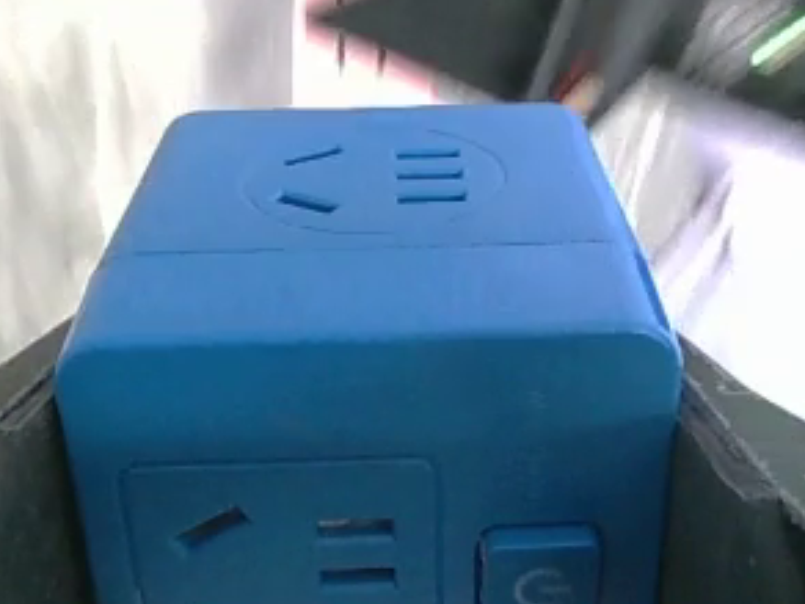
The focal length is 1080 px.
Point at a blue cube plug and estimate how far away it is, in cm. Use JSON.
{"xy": [373, 362], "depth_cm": 9.8}
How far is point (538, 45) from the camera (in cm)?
31.2
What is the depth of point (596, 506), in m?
0.104
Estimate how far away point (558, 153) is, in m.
0.132
